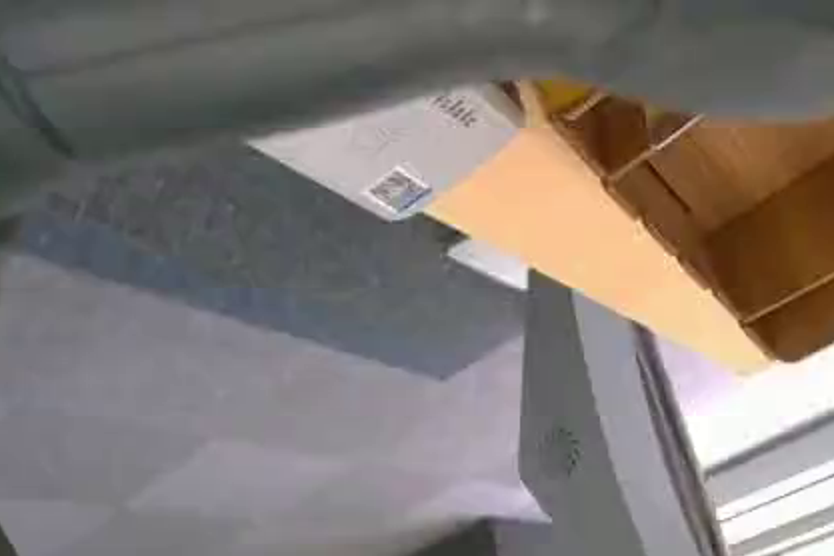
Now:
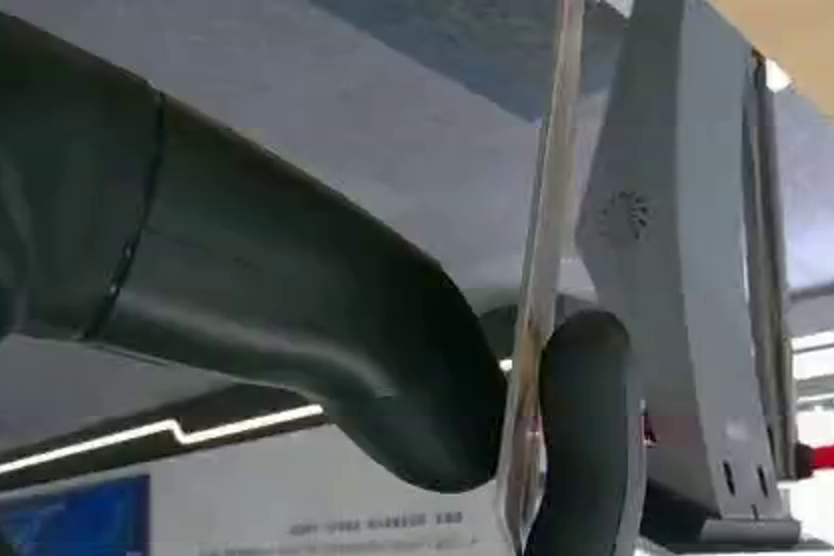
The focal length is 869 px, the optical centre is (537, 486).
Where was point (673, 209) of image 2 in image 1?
[600, 436]
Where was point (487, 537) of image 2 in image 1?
out of view
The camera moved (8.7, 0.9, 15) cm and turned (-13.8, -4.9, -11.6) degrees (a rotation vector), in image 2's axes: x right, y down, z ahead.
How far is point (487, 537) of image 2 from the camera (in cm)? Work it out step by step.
Same point in image 1: out of view, so can't triangulate
Depth by eye ≈ 338.7 cm
